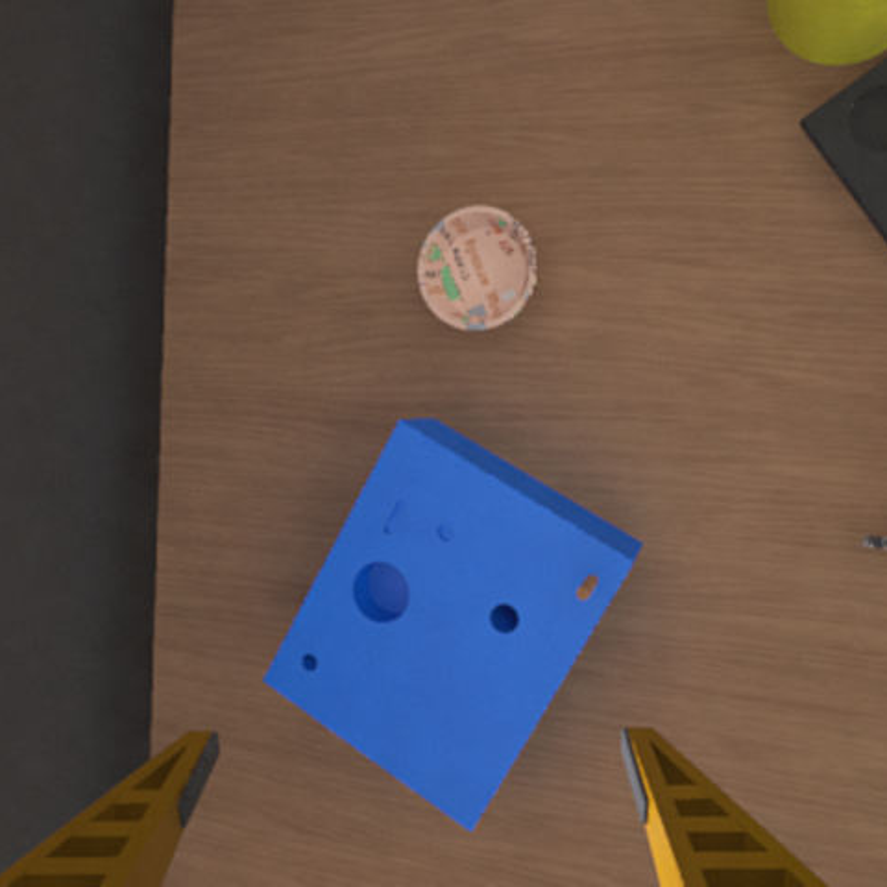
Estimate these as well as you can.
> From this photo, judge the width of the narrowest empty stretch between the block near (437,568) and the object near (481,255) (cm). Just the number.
5.0
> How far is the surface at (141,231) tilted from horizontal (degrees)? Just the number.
90
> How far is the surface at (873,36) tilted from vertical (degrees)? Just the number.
0
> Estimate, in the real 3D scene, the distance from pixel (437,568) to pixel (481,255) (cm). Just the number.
16.1
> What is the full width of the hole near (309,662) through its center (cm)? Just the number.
0.9
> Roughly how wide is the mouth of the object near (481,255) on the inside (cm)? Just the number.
5.5
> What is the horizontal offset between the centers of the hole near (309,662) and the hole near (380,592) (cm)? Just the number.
5.4
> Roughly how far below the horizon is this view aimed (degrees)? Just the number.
72
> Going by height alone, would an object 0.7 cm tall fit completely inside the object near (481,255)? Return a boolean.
true
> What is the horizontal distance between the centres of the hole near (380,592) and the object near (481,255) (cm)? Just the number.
16.3
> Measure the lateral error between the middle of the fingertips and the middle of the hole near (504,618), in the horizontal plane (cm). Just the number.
5.3
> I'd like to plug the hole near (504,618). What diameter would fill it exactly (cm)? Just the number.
1.4
